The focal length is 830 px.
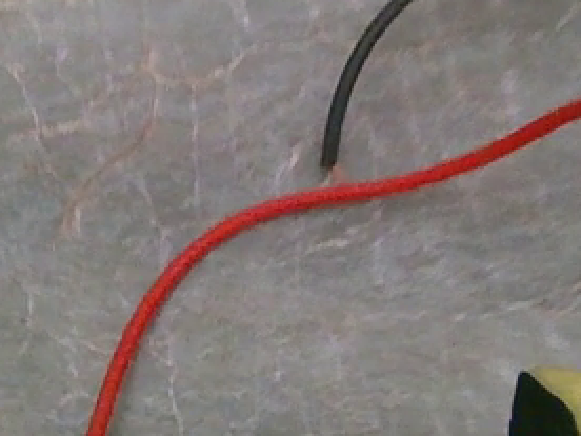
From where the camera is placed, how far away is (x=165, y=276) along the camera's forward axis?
159 mm

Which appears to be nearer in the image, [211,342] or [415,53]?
[211,342]

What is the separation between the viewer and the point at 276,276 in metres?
0.16

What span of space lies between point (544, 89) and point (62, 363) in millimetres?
112

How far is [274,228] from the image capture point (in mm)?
165

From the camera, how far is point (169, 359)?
15.7cm

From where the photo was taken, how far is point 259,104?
17.4 centimetres

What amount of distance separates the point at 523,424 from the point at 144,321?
0.261ft

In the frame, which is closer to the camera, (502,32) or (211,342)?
(211,342)

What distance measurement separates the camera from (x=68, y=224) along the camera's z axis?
0.16m

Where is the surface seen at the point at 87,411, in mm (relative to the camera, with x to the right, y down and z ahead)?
(-37, 35, 154)

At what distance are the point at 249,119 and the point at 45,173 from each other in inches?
1.72

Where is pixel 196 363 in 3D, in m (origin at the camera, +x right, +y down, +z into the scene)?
(-0.018, 0.027, 0.157)

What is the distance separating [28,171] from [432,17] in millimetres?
93

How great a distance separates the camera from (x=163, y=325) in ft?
0.52

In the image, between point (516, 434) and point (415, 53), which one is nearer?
point (516, 434)

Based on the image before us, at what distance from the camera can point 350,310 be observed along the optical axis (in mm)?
161

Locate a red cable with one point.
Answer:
(262, 213)
